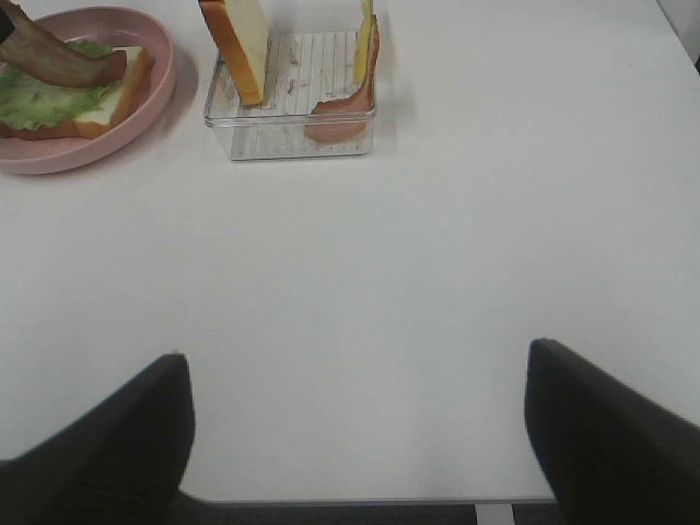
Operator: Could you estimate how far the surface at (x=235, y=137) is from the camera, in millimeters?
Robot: That's 427 millimeters.
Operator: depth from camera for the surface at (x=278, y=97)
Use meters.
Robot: Around 0.495 meters.
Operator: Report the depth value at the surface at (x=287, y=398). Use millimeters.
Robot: That's 335 millimeters.
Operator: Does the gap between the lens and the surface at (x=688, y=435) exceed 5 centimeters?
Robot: Yes.
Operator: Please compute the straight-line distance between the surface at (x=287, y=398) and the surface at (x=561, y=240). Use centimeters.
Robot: Looks like 21.8 centimeters.
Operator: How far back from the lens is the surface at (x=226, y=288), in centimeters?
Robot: Looks like 38.3 centimeters.
